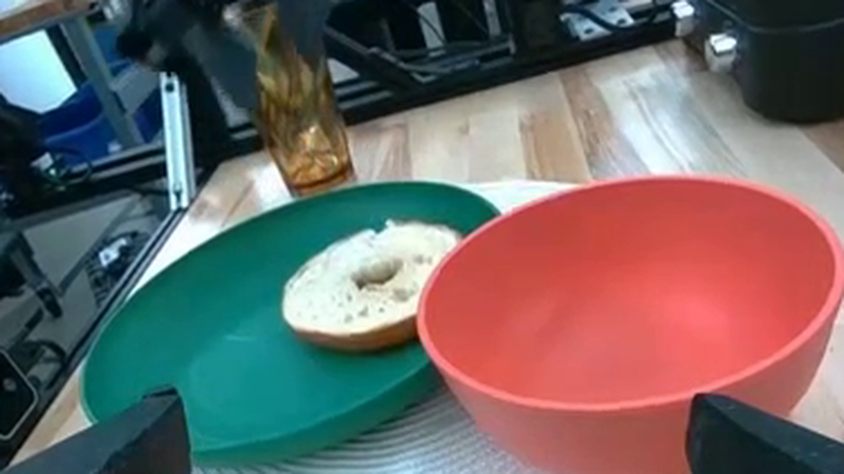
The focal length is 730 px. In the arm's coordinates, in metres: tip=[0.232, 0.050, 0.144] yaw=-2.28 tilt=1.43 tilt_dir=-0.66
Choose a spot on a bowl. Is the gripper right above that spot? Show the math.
Bowl: at (638, 320)
Spot straight below the gripper: below the picture
Gap right in the picture ≈ 0.072 m
Gap up in the picture ≈ 0.197 m
Picture right, in the arm's axes = (cos(yaw), sin(yaw)) = (cos(-2.28), sin(-2.28)) = (-0.651, -0.759)
Picture up, in the arm's axes = (-sin(yaw), cos(yaw)) = (0.759, -0.651)
Move = gap right × picture right + gap up × picture up = 0.072 × (-0.651, -0.759) + 0.197 × (0.759, -0.651) = (0.103, -0.183) m
New position = tip + move = (0.232, 0.050) + (0.103, -0.183) = (0.335, -0.133) m
Length of the move = √(0.103² + (-0.183)²) = 0.210 m
Lined up (within 0.02 m)? 0.210 ≥ 0.02, so no
